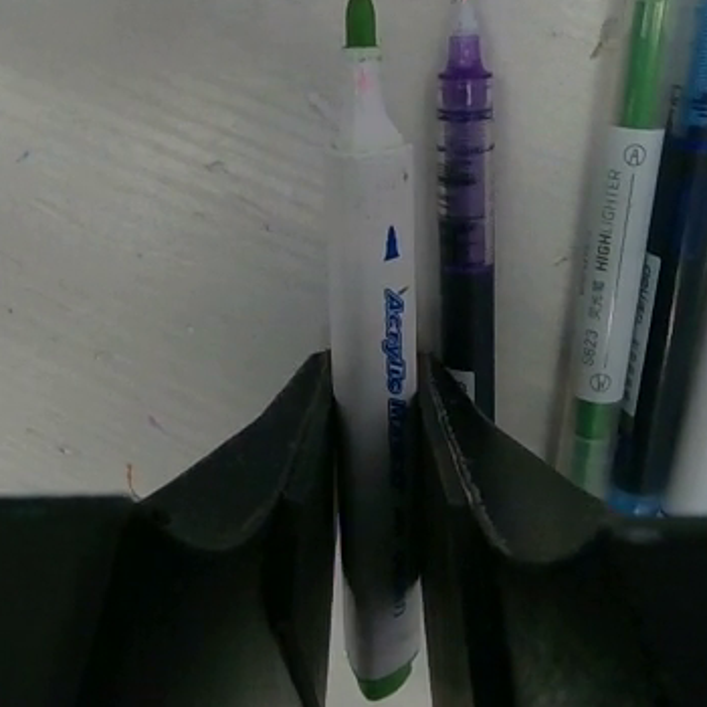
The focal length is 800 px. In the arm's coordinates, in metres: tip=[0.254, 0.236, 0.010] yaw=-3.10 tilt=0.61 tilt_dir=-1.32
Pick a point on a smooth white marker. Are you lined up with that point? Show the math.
Smooth white marker: at (370, 231)
Going straight down, the gripper lands at: (375, 335)
Gap right in the image ≈ 0.005 m
Gap up in the image ≈ 0.029 m
Image right, in the arm's axes = (cos(yaw), sin(yaw)) = (cos(-3.10), sin(-3.10)) = (-0.999, -0.042)
Image up, in the arm's axes = (-sin(yaw), cos(yaw)) = (0.042, -0.999)
Move = gap right * image right + gap up * image up = 0.005 * (-0.999, -0.042) + 0.029 * (0.042, -0.999) = (-0.004, -0.029) m
Target = tip + move = (0.254, 0.236) + (-0.004, -0.029) = (0.250, 0.207) m
Distance to move = sqrt((-0.004)^2 + (-0.029)^2) = 0.029 m
Lined up (within 0.02 m)? 0.029 >= 0.02, so no
